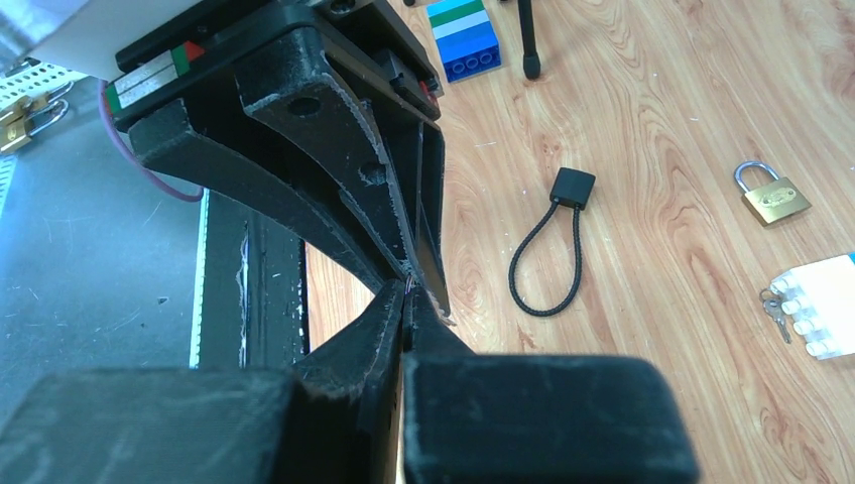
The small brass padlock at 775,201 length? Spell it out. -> six centimetres
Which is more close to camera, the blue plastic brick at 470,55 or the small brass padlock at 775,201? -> the small brass padlock
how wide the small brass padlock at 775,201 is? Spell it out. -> four centimetres
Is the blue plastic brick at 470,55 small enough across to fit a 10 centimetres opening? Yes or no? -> yes
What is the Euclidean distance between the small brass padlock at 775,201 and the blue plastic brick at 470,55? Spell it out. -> thirty-two centimetres
